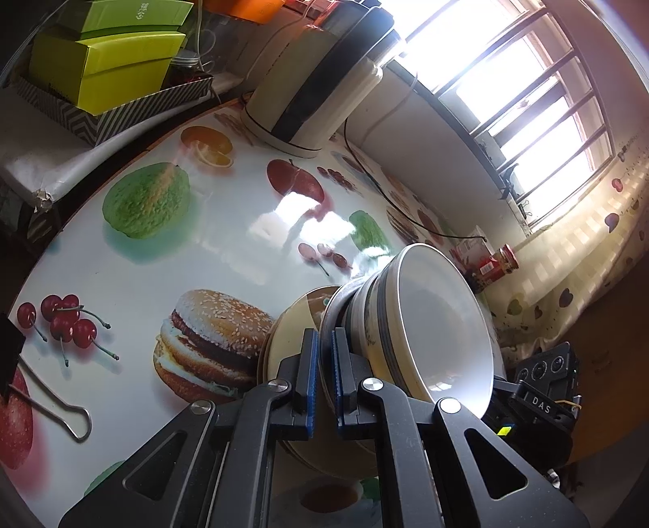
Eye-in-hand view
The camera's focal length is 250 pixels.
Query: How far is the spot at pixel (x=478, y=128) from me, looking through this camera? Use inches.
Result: 18.1 in.
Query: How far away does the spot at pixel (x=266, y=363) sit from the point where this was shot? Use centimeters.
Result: 13.4 cm.
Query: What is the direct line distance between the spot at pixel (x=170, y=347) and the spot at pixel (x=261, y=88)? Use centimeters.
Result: 33.5 cm.
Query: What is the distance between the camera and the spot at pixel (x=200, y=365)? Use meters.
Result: 0.136 m.
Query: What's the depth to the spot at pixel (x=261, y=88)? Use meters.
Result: 0.271 m.
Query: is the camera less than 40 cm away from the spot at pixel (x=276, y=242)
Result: Yes.
